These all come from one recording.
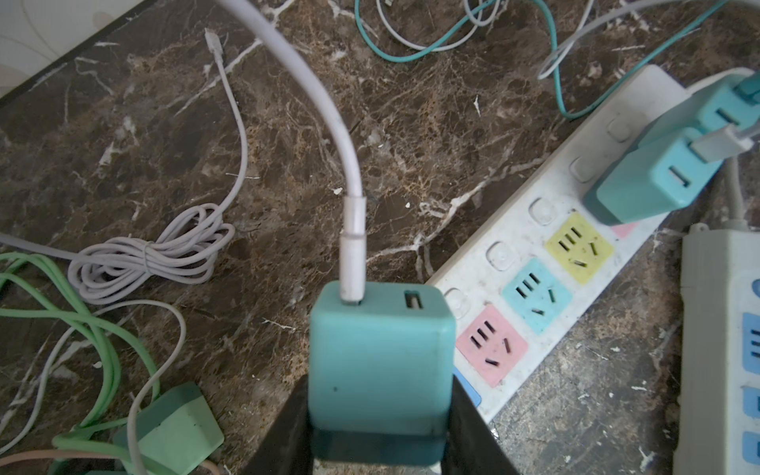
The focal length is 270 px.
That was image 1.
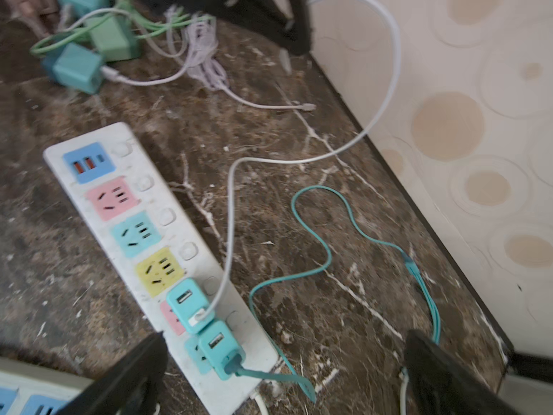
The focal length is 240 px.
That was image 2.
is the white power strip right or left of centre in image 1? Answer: right
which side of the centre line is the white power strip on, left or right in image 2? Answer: left
